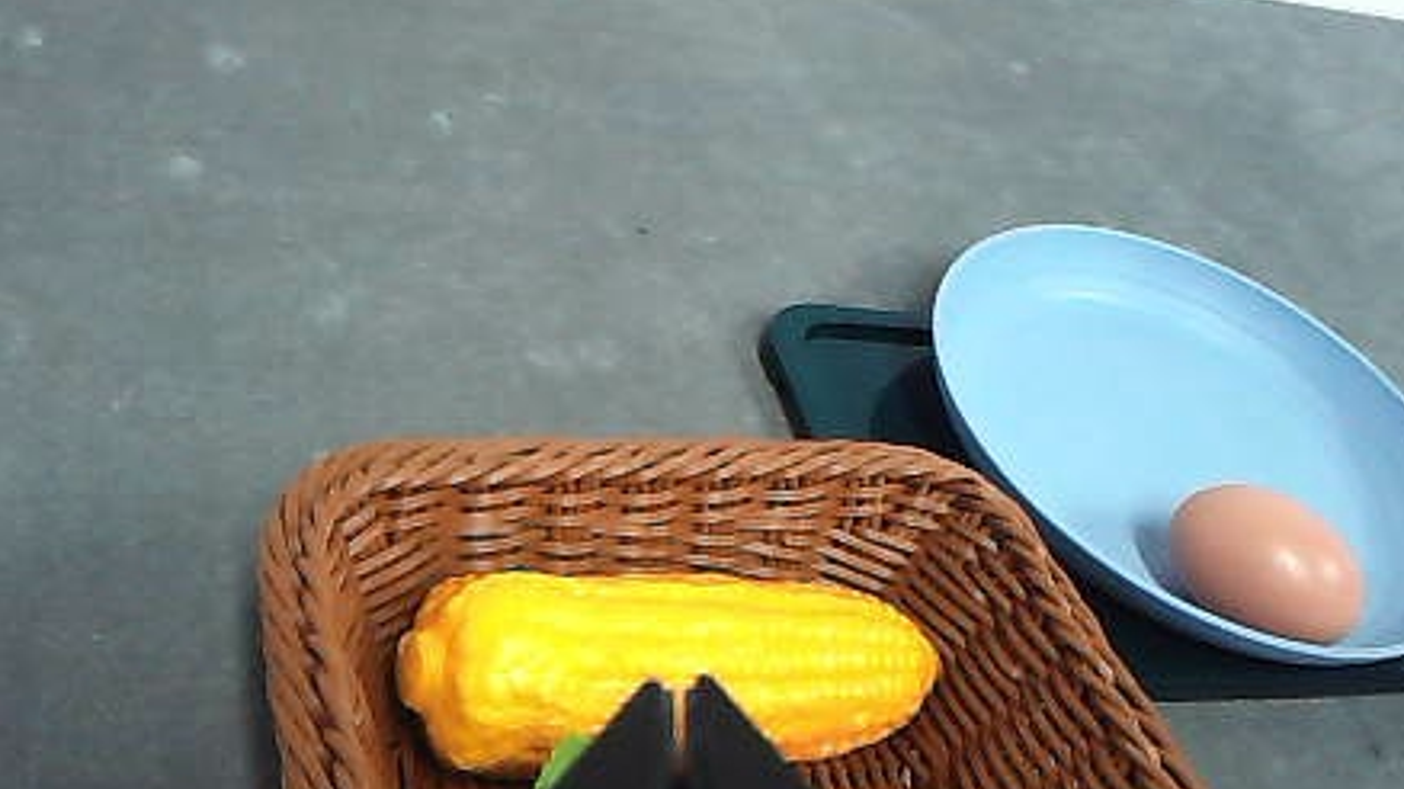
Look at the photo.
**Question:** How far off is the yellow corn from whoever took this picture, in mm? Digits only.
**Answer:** 307

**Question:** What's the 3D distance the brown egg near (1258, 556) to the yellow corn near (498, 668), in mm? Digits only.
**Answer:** 265

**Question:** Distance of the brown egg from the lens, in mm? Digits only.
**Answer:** 458

